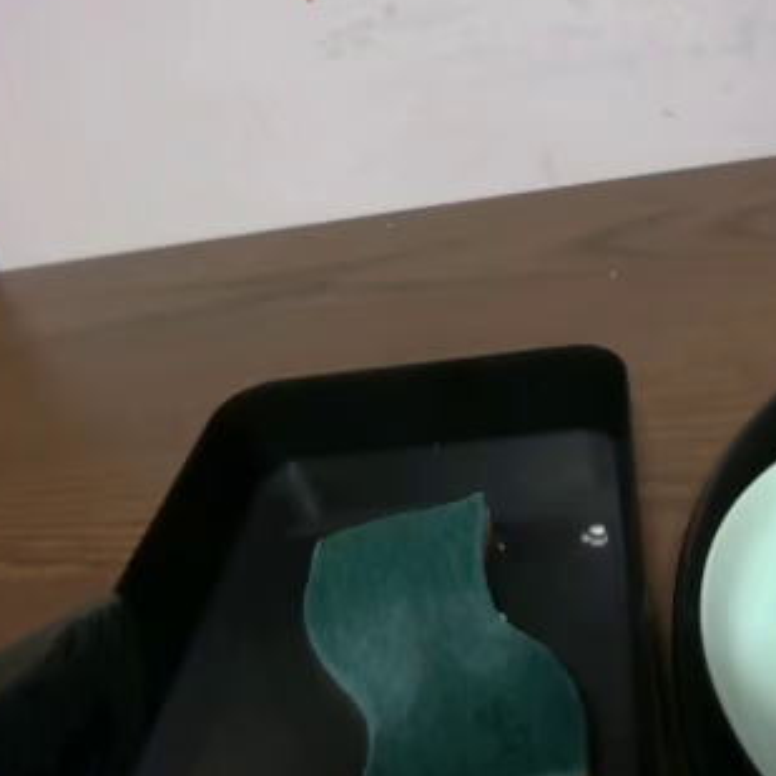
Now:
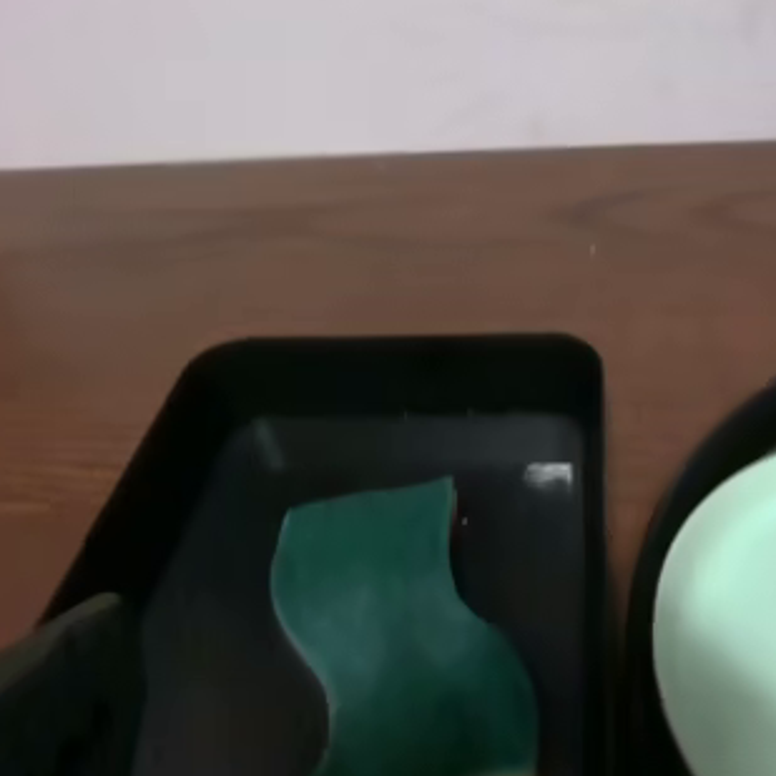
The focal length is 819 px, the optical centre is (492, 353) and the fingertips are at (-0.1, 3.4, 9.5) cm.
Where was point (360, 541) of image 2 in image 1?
[391, 561]
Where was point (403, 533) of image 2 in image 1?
[434, 550]
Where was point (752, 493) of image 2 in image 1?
out of view
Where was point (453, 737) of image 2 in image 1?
[495, 746]
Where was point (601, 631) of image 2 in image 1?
[644, 630]
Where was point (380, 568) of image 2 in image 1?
[413, 586]
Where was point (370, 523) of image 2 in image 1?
[401, 543]
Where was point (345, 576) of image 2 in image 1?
[378, 597]
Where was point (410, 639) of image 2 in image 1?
[447, 653]
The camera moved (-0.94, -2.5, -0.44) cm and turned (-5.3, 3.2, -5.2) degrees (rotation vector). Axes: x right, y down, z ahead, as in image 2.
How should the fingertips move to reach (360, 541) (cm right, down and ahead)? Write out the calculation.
In image 1: (391, 561)
Lens distortion: small
Without the rotation = (391, 561) rotated by (5.3, -3.2, 5.2) degrees = (332, 472)
Shift in y = 472 − 541 = -69 px
Pixels from centre = 472 − 353 = 119 px
Depth = (focal length × move down − pixels from centre × move ahead) / shift = (819 × (-2.5) − 119 × (-0.44)) / (-69) = (-2047.5 − (-52.36)) / (-69) = -1995.14 / (-69) = 28.9 cm
Right of the camera = (x − centre x) × depth / focal length = (360 − 492) × 28.9 / 819 = -4.7 cm
Down from the camera = (y − centre y) × depth / focal length = (541 − 353) × 28.9 / 819 = 6.6 cm
From the fingertips = (right, down, depth) − fingertips = (-4.7, 6.6, 28.9) − (-0.1, 3.4, 9.5) = (-4.6, 3.2, 19.4) cm
Between the fingers? no
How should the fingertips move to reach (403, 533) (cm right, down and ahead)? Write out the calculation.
In image 1: (434, 550)
Lens distortion: small
Without the rotation = (434, 550) rotated by (5.3, -3.2, 5.2) degrees = (375, 464)
Shift in y = 464 − 533 = -69 px
Pixels from centre = 464 − 353 = 111 px
Depth = (focal length × move down − pixels from centre × move ahead) / shift = (819 × (-2.5) − 111 × (-0.44)) / (-69) = (-2047.5 − (-48.84)) / (-69) = -1998.66 / (-69) = 29.0 cm
Right of the camera = (x − centre x) × depth / focal length = (403 − 492) × 29.0 / 819 = -3.2 cm
Down from the camera = (y − centre y) × depth / focal length = (533 − 353) × 29.0 / 819 = 6.4 cm
From the fingertips = (right, down, depth) − fingertips = (-3.2, 6.4, 29.0) − (-0.1, 3.4, 9.5) = (-3.1, 3.0, 19.5) cm
Between the fingers? no
